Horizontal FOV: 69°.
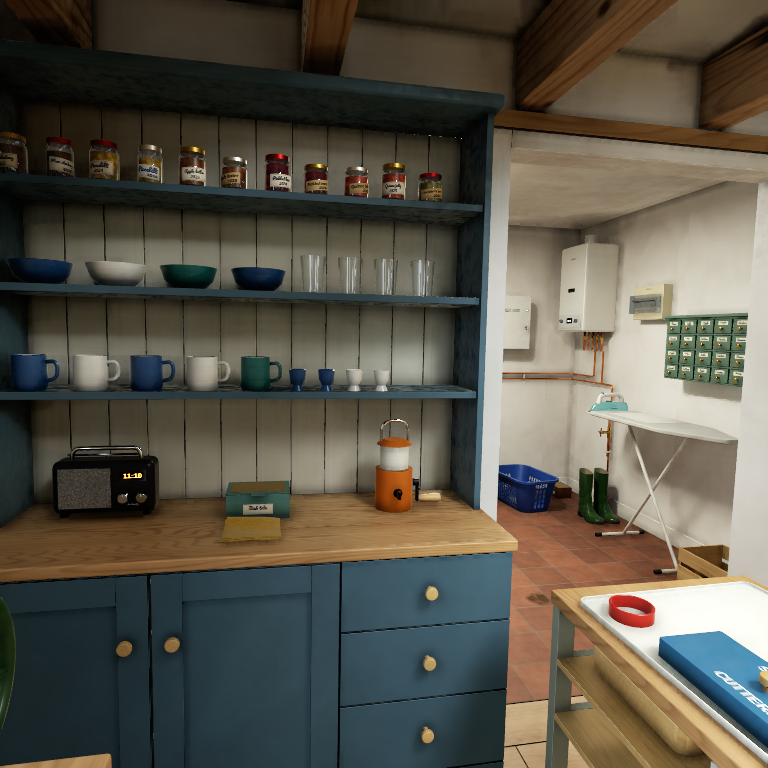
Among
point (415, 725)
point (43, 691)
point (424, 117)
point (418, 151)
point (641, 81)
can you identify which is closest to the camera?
point (43, 691)

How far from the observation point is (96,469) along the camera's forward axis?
58.33 inches

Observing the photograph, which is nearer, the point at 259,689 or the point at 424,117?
the point at 259,689

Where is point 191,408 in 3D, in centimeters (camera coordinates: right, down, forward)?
(-57.8, 7.4, 165.9)

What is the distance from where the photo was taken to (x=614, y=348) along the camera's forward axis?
4477 mm

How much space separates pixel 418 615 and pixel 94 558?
767 millimetres

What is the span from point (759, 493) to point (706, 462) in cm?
143.0

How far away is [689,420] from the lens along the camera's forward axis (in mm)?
3665

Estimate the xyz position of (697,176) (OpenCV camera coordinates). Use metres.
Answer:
(1.209, -0.800, 2.132)

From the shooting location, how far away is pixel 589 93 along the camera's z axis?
1.829 m

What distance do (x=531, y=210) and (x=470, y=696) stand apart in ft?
12.077

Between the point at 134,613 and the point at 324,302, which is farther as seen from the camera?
the point at 324,302

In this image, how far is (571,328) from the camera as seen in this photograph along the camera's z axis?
4.580 meters

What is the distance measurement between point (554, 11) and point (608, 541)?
3335 millimetres

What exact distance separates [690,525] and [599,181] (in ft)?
7.577

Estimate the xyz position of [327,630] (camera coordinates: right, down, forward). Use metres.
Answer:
(-0.135, 0.589, 1.322)

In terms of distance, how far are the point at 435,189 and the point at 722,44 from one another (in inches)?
44.85

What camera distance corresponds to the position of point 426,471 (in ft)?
5.973

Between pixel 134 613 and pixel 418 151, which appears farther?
pixel 418 151

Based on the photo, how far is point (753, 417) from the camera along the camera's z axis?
2.232 metres

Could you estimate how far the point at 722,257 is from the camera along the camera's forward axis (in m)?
3.397

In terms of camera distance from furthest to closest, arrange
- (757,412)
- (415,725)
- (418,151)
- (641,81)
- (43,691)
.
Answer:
(757,412) → (641,81) → (418,151) → (415,725) → (43,691)

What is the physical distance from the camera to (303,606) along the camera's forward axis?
4.301 ft
